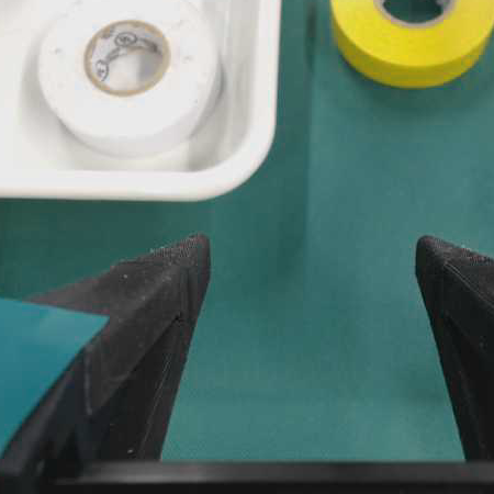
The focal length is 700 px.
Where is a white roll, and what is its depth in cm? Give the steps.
Position in the image: (131, 60)
Edge pixels: (71, 7), (194, 130)
Size in pixels = √((194 - 71)² + (130 - 7)²) = 174 px
True size ≈ 7.2 cm
Depth = focal length · true size / size in pixels = 700 · 7.2 / 174 = 29.0 cm
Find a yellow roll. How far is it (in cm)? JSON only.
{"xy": [399, 54], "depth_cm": 27.1}
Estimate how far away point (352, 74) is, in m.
0.287
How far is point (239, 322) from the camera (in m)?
0.254
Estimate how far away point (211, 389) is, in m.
0.246
